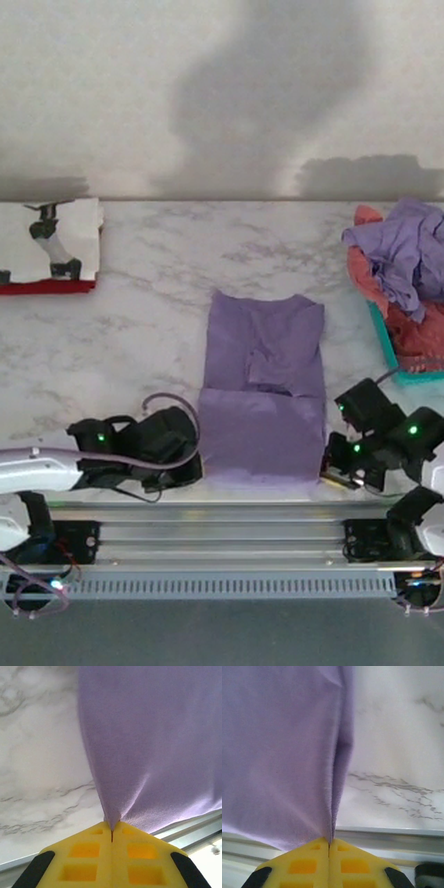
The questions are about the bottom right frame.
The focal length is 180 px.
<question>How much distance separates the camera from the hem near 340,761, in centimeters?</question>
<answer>Roughly 12.0 centimeters.</answer>
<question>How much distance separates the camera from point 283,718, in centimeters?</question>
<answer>Roughly 12.1 centimeters.</answer>
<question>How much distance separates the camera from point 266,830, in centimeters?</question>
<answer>Roughly 16.2 centimeters.</answer>
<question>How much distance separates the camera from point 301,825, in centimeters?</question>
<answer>Roughly 14.3 centimeters.</answer>
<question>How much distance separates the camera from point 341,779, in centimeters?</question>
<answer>Roughly 12.5 centimeters.</answer>
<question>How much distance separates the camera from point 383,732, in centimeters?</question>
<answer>Roughly 10.6 centimeters.</answer>
